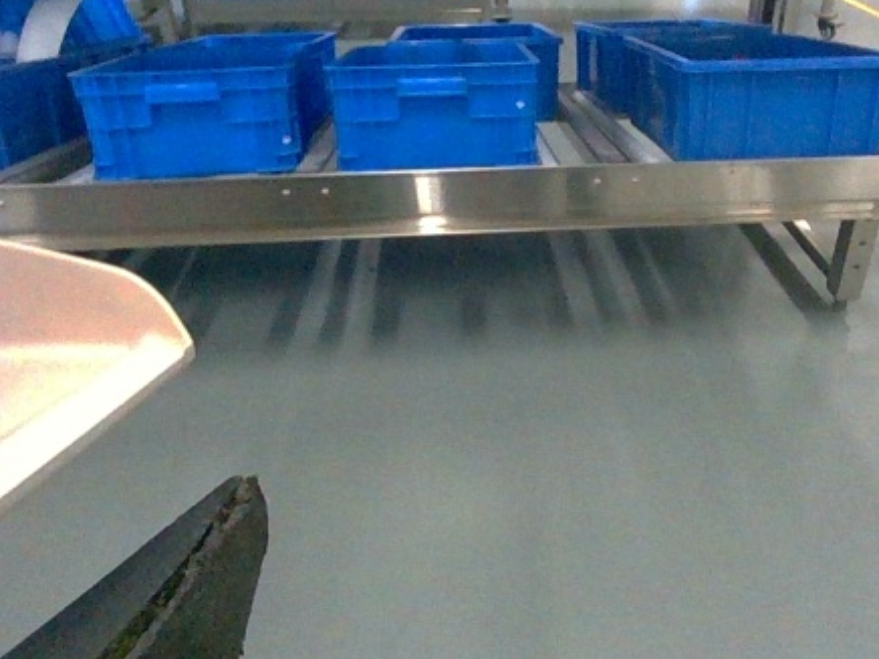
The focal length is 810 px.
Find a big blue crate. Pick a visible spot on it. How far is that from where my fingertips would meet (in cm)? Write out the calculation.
Where the fingertips would meet: at (591, 506), depth ≈ 10.1 cm
Big blue crate: at (434, 101), depth ≈ 122.1 cm
Ahead = object depth - fingertip depth = 122.1 - 10.1 = 112.0 cm
Right of the fingertips ≈ -13.8 cm
Down from the fingertips ≈ -35.9 cm
Straight-line distance = √(ahead² + right² + down²) = √(112.0² + (-13.8)² + (-35.9)²) = 118.4 cm
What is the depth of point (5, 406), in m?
0.281
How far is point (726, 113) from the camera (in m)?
1.248
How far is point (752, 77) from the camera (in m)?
1.223
